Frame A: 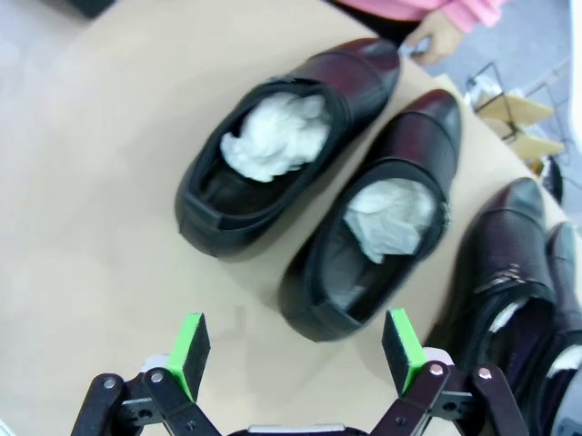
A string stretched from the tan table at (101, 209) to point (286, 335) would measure 19.4 centimetres.
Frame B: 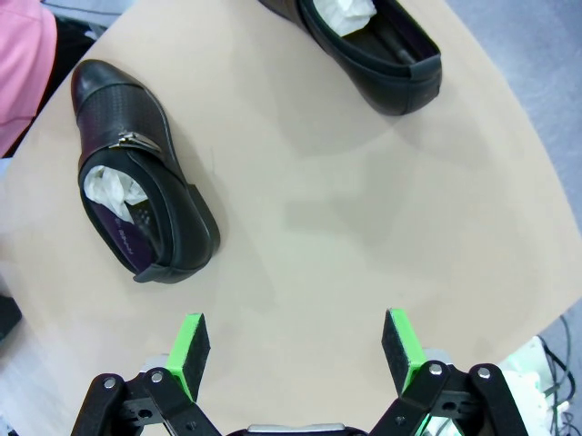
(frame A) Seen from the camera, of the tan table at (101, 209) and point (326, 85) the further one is the tan table at (101, 209).
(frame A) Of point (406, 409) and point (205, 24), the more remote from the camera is point (205, 24).
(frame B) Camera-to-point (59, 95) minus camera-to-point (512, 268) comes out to 4.4 centimetres.
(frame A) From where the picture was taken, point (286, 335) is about 26.3 centimetres away.
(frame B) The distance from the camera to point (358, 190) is 29.8 centimetres.
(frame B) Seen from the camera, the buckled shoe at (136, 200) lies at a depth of 26.4 centimetres.
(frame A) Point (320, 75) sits 22.8 centimetres from the camera.
